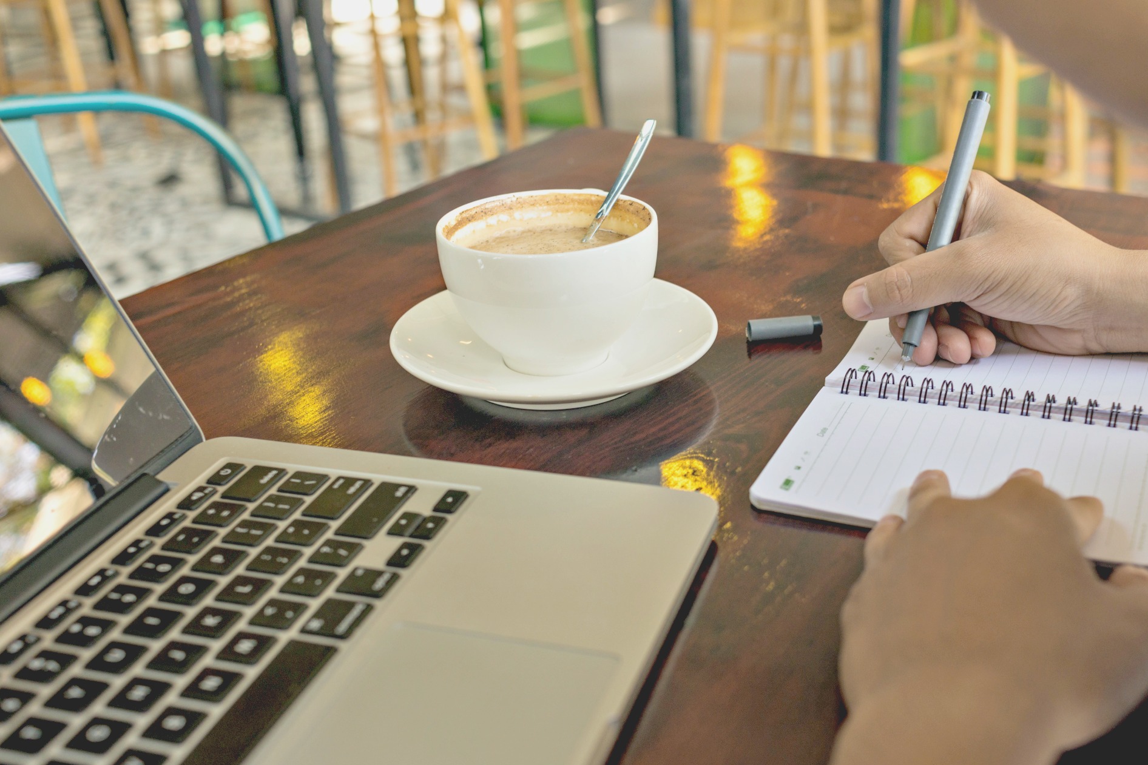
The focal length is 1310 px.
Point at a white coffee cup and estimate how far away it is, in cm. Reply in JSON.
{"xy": [550, 285], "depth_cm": 51.7}
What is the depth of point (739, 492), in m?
0.486
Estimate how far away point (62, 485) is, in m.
0.450
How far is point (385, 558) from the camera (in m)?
0.431
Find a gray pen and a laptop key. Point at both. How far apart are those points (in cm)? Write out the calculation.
Gray pen: at (952, 201), depth ≈ 58.8 cm
Laptop key: at (224, 747), depth ≈ 36.9 cm
Gap in the image plane ≈ 32.0 cm
Depth gap = 58.8 - 36.9 = 21.9 cm
Straight-line distance = sqrt(gap in the image plane^2 + depth gap^2) = sqrt(32.0^2 + 21.9^2) = 38.8 cm
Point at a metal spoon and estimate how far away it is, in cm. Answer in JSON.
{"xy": [622, 177], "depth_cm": 59.4}
